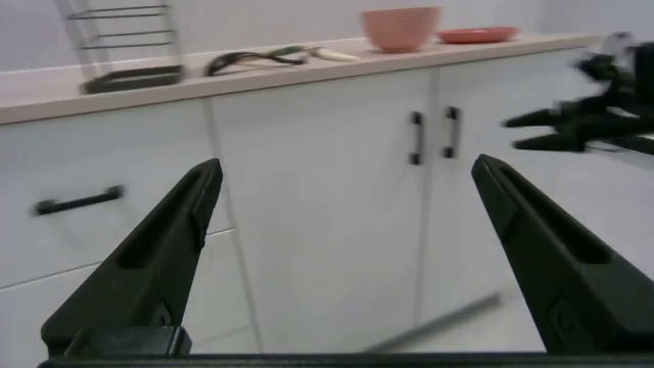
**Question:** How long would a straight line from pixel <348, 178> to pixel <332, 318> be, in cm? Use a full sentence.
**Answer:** As the crow flies, pixel <348, 178> to pixel <332, 318> is 33.6cm.

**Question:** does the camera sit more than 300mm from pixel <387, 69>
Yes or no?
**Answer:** yes

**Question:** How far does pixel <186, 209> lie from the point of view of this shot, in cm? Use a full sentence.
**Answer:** The depth of pixel <186, 209> is 10.1cm.

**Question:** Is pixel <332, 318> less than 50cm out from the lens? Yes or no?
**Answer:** no

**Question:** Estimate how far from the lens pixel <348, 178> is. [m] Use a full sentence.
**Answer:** The camera is separated from pixel <348, 178> by 0.624m.

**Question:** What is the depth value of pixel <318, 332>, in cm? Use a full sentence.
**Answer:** The distance between the lens and pixel <318, 332> is 74.8cm.

